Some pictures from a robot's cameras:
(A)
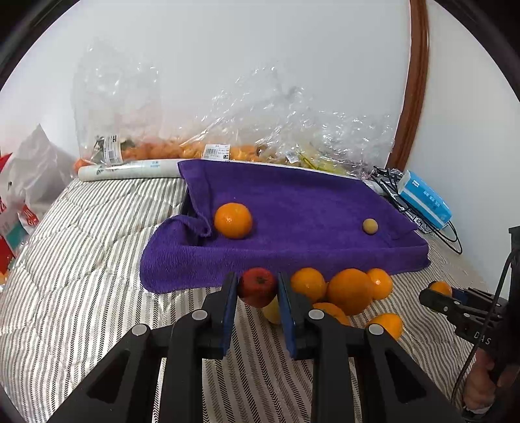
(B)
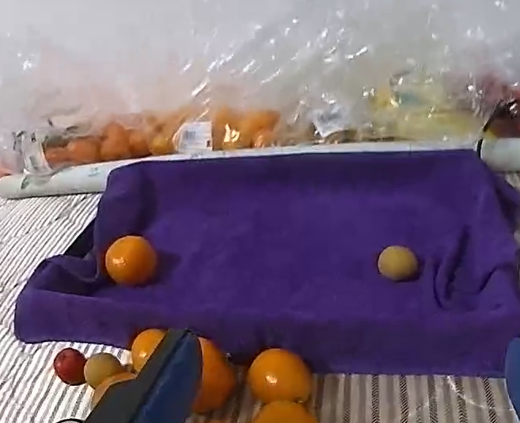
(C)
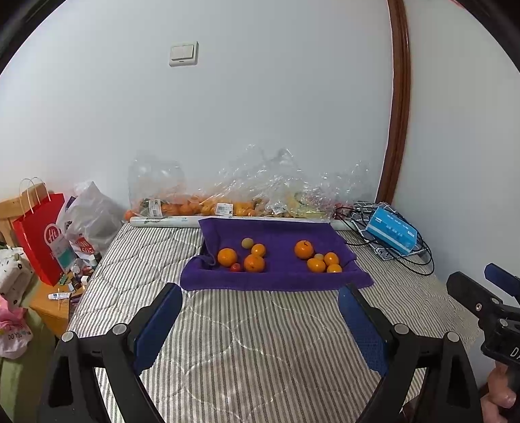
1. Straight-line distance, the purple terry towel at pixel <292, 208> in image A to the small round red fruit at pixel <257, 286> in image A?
About 201 millimeters, straight-line.
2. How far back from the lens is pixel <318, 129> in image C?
Around 656 millimeters.
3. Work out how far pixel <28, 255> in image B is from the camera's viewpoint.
The depth is 466 millimeters.
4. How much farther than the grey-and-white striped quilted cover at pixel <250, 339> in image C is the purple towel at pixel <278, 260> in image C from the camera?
The purple towel at pixel <278, 260> in image C is 178 millimeters farther back.
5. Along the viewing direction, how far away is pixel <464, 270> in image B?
Maybe 308 millimeters.
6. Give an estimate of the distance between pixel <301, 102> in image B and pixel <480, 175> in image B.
I get 223 millimeters.
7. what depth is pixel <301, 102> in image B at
Roughly 517 millimeters.
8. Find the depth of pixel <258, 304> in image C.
The camera is 347 millimeters from pixel <258, 304> in image C.
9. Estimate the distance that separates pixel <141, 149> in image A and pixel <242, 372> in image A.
Just about 403 millimeters.
